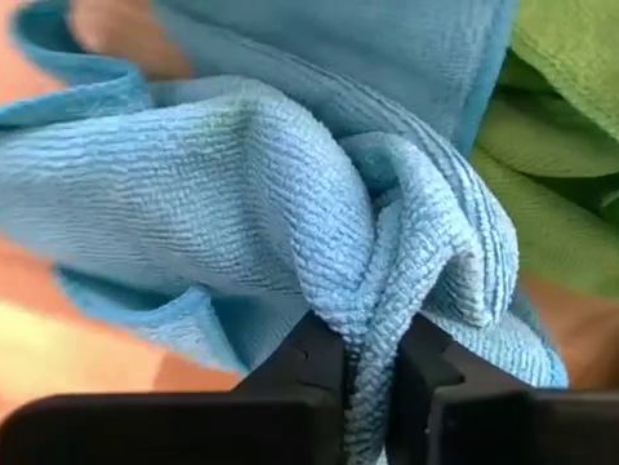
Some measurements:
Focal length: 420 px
i need the depth for the teal-blue towel at <275, 194>
A rough figure will do.

Approximately 0.09 metres.

In terms of distance to the camera, which is greater: the point at <574, 371> or the point at <174, 314>?

The point at <574, 371>.

distance camera the point at <212, 291>
A rough figure will do.

Approximately 0.12 metres.

Estimate the distance from the camera to the point at <569, 292>. A rough figure will do.

Approximately 0.17 metres.

